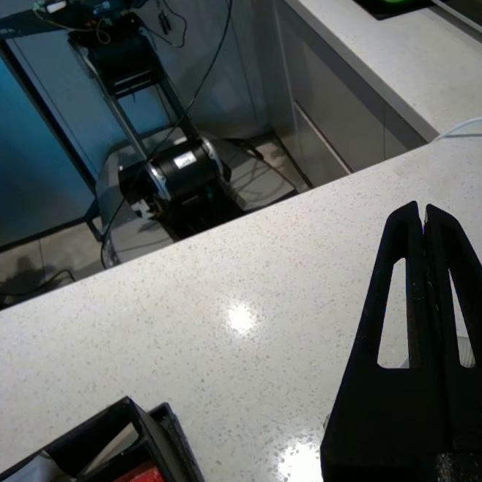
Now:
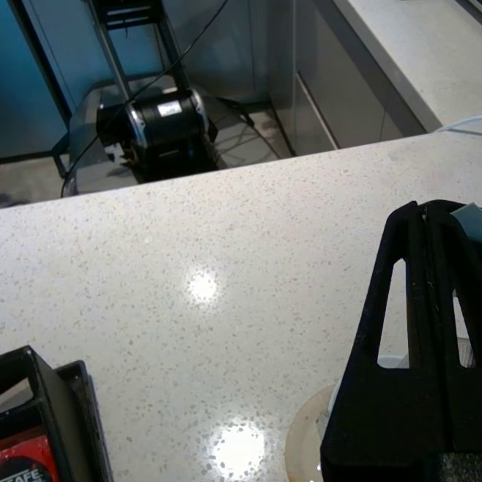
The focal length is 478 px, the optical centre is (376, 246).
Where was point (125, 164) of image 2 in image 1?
[152, 217]
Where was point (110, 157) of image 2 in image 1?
[138, 214]
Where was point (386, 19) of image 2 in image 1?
[369, 42]
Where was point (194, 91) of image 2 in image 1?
[204, 139]
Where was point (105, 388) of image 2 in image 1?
[189, 423]
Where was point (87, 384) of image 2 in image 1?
[174, 421]
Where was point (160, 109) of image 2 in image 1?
[177, 162]
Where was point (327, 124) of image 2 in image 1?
[332, 146]
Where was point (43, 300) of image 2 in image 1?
[122, 357]
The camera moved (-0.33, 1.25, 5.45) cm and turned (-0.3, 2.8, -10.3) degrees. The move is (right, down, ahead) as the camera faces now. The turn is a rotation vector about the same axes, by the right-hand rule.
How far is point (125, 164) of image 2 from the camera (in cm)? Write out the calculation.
Same point in image 1: (152, 217)
Lens distortion: small
Corrected for the turn = (152, 217) rotated by (0.3, -2.8, 10.3) degrees = (132, 171)
Parallax in x = 132 − 125 = 7 px, too small to triangulate
Depth by eye ≈ 136.0 cm
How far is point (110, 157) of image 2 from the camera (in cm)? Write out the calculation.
Same point in image 1: (138, 214)
Lens distortion: small
Corrected for the turn = (138, 214) rotated by (0.3, -2.8, 10.3) degrees = (118, 165)
Parallax in x = 118 − 110 = 8 px, too small to triangulate
Depth by eye ≈ 134.8 cm
